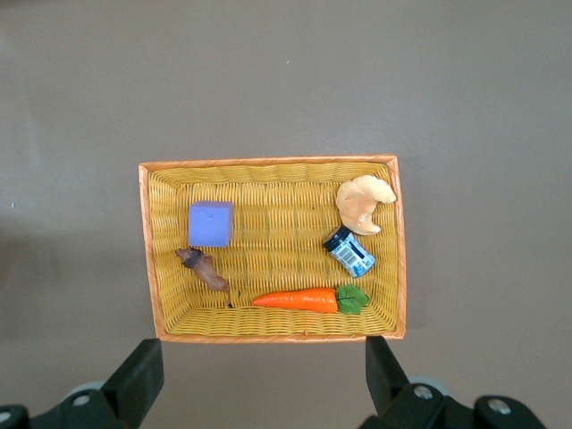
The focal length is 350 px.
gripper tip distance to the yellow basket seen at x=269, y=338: 398 mm
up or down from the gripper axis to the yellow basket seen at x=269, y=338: down
